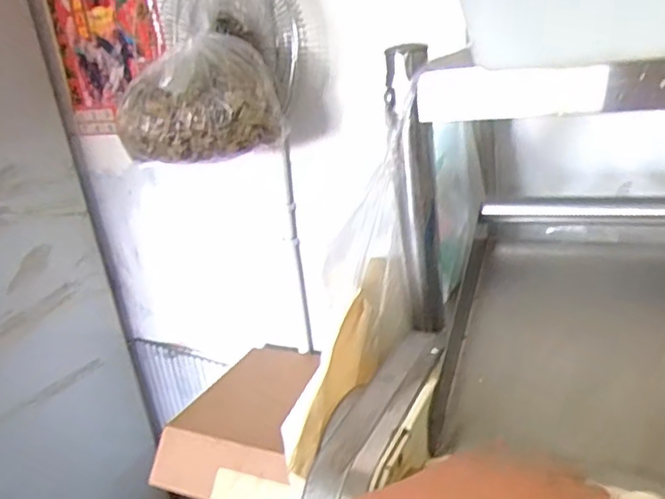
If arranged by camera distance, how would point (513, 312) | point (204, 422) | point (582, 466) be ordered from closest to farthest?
point (582, 466)
point (513, 312)
point (204, 422)

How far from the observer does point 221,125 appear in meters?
0.769

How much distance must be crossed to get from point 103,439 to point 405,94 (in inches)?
48.98

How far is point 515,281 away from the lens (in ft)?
1.733

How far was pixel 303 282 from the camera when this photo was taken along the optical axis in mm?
1042

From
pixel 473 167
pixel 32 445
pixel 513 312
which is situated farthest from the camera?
pixel 32 445

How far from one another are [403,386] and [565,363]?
0.135 metres

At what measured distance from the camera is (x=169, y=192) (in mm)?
1135

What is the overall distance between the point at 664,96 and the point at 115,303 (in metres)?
1.138

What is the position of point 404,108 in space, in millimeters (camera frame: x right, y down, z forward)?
(64, -125, 516)

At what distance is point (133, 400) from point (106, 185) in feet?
1.740

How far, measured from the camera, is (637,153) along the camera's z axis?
704 millimetres

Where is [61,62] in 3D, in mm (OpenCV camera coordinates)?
(-535, -368, 1148)

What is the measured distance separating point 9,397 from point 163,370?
30.1cm

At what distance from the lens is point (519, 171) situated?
77.8cm

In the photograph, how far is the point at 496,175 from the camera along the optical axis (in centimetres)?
76.4

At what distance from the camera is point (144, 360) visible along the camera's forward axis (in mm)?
1303

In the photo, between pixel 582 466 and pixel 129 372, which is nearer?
pixel 582 466

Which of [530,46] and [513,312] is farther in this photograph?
[513,312]

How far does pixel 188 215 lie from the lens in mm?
1175

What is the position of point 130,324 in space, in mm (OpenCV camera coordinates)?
(-442, 165, 1276)

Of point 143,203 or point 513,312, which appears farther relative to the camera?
point 143,203

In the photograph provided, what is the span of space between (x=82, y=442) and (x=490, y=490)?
1310 millimetres
